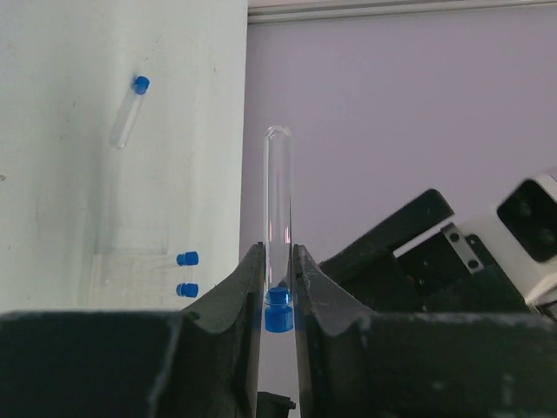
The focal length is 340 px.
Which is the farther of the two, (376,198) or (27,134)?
(376,198)

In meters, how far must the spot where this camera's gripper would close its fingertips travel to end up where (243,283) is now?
0.052

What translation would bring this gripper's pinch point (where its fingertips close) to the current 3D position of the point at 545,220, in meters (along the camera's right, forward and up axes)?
(0.150, 0.039, 0.013)

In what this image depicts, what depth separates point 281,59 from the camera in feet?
2.581

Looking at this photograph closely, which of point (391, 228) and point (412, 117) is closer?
point (391, 228)

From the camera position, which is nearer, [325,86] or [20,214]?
[20,214]

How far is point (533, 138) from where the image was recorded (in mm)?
695

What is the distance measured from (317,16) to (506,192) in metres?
0.564

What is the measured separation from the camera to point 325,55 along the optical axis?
0.770 meters

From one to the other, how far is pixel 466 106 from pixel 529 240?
24.60 inches

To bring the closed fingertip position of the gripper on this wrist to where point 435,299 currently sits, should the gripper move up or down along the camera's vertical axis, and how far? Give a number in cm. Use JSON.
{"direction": "down", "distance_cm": 3.7}

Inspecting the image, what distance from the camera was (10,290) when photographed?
22.6 centimetres

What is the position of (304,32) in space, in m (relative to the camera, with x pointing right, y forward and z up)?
(0.052, 0.778, 0.412)

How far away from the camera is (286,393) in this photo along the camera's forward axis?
789mm

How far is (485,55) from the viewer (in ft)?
2.334

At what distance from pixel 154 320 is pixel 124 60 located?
0.371 m

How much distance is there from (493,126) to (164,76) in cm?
66.0

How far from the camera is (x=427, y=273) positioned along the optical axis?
22.4cm

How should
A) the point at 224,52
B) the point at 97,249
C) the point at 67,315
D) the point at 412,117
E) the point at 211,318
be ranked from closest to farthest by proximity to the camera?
the point at 67,315 → the point at 211,318 → the point at 97,249 → the point at 224,52 → the point at 412,117

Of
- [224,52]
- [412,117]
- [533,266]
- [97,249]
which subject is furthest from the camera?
[412,117]

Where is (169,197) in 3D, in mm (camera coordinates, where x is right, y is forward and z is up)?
(-143, 433, 18)

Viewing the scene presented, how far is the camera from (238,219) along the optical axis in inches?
28.43

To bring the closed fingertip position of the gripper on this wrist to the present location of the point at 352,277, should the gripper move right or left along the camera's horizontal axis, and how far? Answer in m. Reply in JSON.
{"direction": "right", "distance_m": 0.047}

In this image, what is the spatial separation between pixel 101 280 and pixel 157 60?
255mm

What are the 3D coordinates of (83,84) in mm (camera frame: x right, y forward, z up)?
(-166, 284, 107)

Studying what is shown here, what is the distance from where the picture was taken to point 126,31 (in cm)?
33.5

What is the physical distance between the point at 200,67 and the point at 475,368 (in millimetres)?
548
